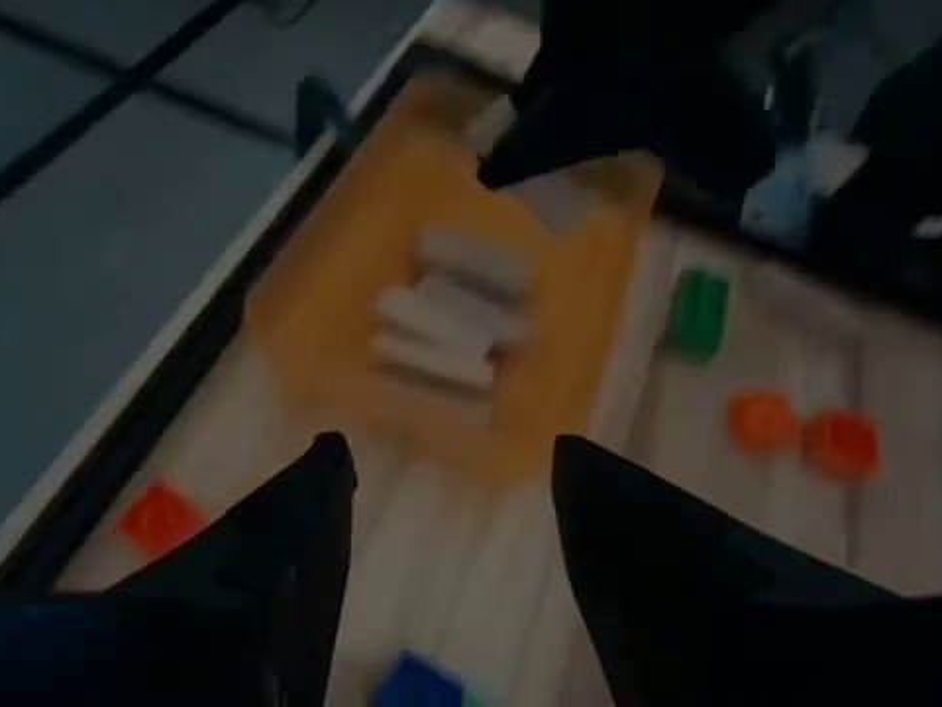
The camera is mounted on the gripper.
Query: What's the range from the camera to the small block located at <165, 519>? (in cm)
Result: I'd estimate 31.2 cm.
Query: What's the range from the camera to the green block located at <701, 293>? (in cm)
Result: I'd estimate 43.6 cm.
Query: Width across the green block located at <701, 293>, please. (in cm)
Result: That'd be about 3.5 cm.
